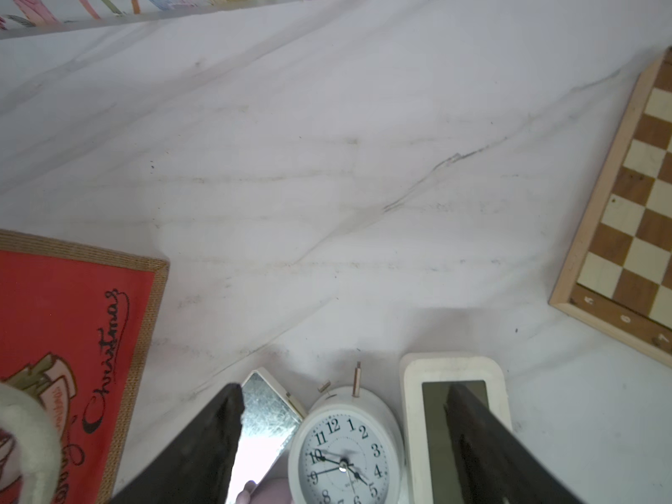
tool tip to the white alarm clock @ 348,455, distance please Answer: 6 in
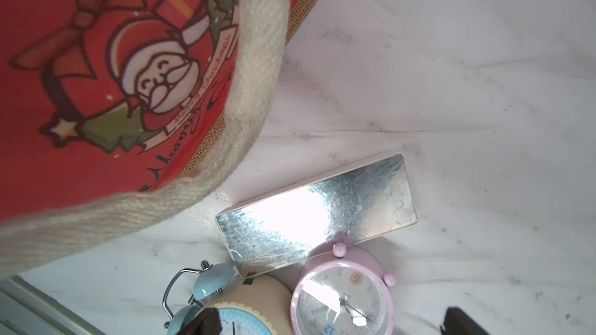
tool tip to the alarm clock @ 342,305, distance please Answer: 5 in
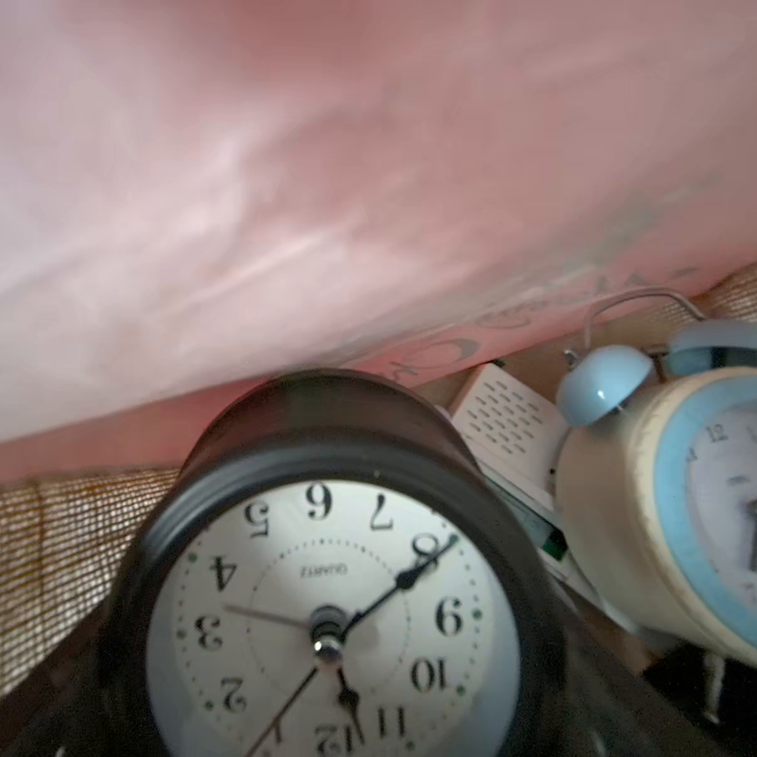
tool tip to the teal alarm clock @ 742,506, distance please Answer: 5 in
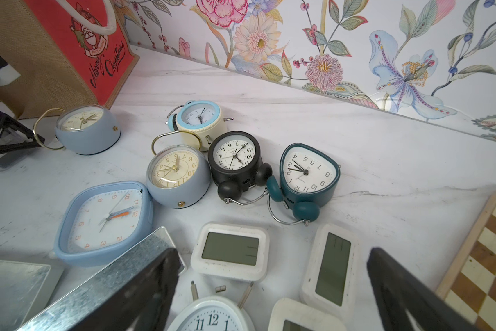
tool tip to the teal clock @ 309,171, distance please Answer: 7 in
